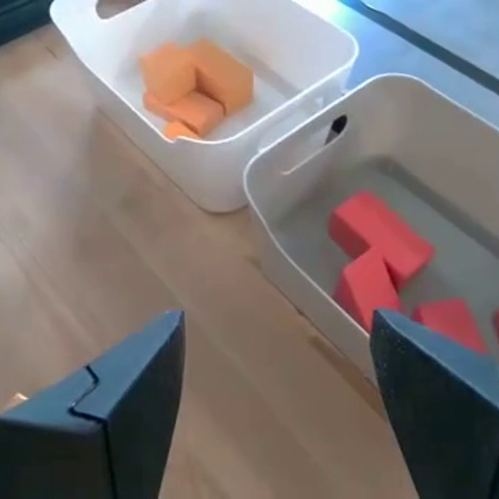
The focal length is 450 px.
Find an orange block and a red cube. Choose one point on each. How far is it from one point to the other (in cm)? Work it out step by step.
Orange block: pixel (223, 74), depth ≈ 35.6 cm
Red cube: pixel (368, 226), depth ≈ 28.1 cm
Gap in the image plane ≈ 15.6 cm
Depth gap = 35.6 − 28.1 = 7.5 cm
Distance = √(gap in the image plane² + depth gap²) = √(15.6² + 7.5²) = 17.3 cm
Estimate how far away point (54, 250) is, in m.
0.32
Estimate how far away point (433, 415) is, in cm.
7.8
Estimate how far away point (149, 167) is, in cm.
35.8
